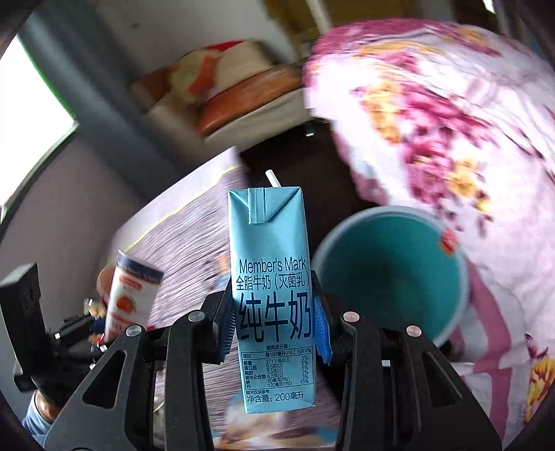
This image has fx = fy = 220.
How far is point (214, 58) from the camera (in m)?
1.136
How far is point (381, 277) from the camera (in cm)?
40.5
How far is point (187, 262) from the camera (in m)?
0.341
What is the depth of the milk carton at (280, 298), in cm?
10.2
